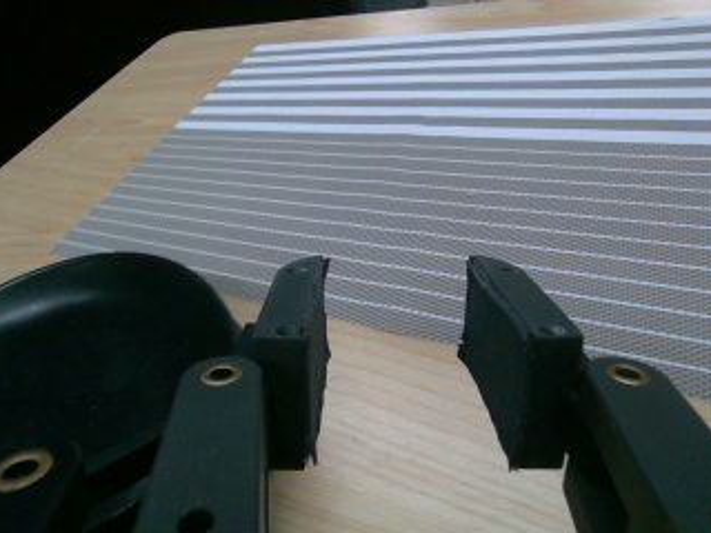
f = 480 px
Query: how far between the dish at pixel (29, 358) and the spot at pixel (374, 258)
Give it in inches.
Result: roughly 6.5 in
Query: The spot at pixel (574, 127) is it farther from camera than the dish at pixel (29, 358)? True or false?
Result: true
Query: From the camera, how far is the spot at pixel (374, 258) (inches)?
Result: roughly 10.2 in
Query: Is the spot at pixel (294, 507) more distant from the camera than 10 in? True or false?
Result: false
Query: I want to know how far the spot at pixel (192, 258) is from the spot at pixel (574, 127). Give it in inches.
Result: roughly 9.7 in
